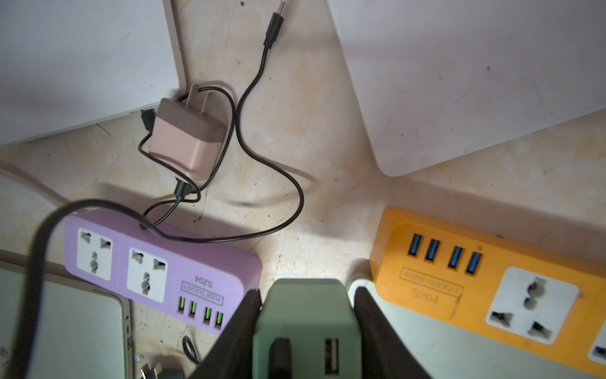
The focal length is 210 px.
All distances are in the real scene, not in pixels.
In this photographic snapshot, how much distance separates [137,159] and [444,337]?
0.887 feet

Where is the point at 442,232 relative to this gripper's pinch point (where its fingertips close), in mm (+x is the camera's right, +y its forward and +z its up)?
(76, 23, 27)

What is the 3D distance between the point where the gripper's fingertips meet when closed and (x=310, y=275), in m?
0.075

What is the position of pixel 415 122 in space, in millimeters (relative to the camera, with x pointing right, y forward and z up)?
(69, 131, 37)

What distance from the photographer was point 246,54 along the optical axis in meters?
0.158

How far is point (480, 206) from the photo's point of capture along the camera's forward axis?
14.0 cm

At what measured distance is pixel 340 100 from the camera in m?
0.149

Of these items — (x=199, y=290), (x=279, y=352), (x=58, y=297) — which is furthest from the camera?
(x=58, y=297)

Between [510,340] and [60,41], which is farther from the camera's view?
[60,41]

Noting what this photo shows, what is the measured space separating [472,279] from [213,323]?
169mm

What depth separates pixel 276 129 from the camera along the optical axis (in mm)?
160

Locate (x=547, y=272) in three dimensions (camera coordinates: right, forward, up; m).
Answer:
(0.127, 0.111, -0.042)

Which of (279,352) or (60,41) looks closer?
(279,352)

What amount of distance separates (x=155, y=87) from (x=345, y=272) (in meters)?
0.196

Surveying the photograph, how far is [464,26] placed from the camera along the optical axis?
121mm

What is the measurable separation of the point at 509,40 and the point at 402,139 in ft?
0.238

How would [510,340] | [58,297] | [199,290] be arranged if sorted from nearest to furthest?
[510,340] → [199,290] → [58,297]

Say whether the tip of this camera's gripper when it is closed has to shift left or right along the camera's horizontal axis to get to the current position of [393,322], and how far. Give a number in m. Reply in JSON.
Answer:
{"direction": "right", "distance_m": 0.061}

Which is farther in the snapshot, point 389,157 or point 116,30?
point 116,30

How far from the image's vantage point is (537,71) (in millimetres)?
116

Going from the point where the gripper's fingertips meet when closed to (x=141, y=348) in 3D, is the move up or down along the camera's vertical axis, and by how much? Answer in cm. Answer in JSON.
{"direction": "down", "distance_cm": 10.0}

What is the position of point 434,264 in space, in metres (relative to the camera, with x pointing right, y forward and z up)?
(0.074, 0.121, -0.041)

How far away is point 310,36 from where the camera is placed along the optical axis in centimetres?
14.8

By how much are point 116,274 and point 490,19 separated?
296 millimetres

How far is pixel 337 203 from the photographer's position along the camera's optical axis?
0.158 metres

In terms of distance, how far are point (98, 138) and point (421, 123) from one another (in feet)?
0.874

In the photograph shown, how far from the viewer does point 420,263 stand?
0.123 meters
